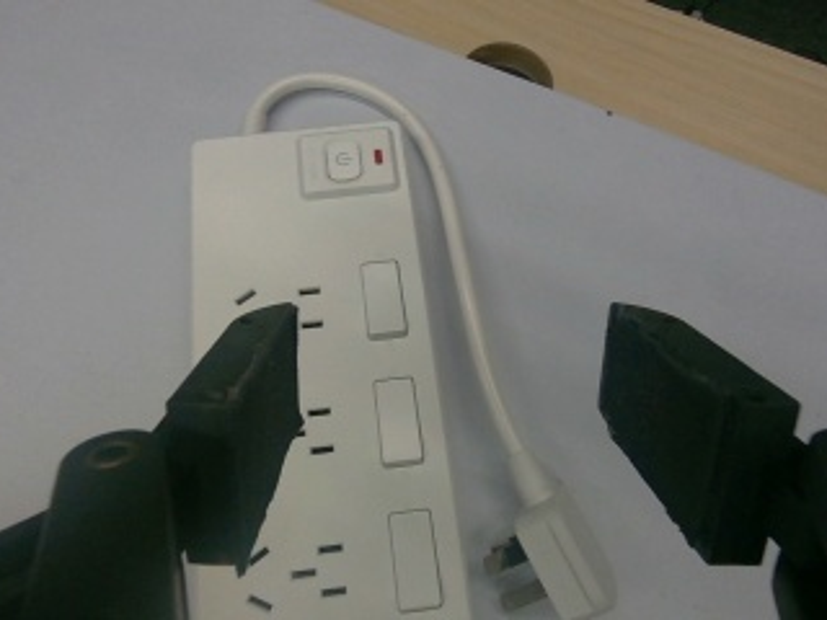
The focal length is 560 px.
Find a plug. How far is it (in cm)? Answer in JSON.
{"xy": [554, 546], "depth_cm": 17.2}
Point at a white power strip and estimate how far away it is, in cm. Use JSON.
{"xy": [303, 226], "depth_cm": 21.2}
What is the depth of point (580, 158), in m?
0.248
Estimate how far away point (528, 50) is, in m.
0.291
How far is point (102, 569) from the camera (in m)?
0.052
